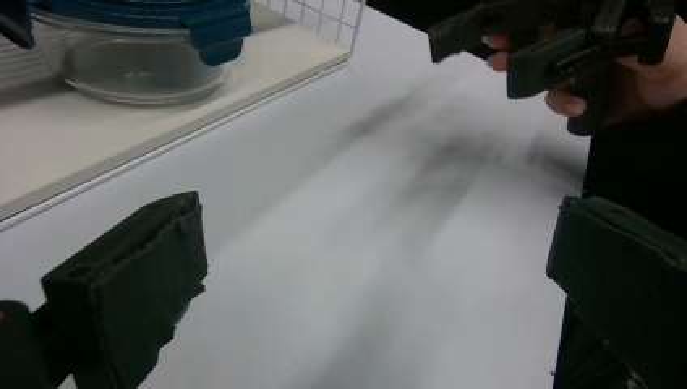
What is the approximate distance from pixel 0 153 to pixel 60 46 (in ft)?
0.23

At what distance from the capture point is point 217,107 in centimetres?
26.4

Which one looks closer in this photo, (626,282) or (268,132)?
(626,282)

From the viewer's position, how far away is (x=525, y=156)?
34.4cm

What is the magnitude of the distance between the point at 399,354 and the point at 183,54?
22.1 cm

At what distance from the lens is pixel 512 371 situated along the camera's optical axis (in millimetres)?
184

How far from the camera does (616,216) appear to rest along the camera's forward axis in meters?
0.08

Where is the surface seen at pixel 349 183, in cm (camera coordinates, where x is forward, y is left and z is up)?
(25.9, -0.4, 0.8)

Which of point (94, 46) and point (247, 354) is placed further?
point (94, 46)

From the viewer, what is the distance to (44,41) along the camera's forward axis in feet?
0.68

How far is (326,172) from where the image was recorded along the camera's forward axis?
0.862 feet

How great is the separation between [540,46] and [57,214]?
0.27 m

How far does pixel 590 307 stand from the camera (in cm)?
7.8

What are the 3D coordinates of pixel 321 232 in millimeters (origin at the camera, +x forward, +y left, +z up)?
(222, 14, -24)

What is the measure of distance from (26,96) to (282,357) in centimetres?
23.1

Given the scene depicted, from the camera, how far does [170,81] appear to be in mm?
236

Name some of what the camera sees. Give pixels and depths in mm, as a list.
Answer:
- container (146, 55): 216 mm

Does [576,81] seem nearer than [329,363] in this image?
No
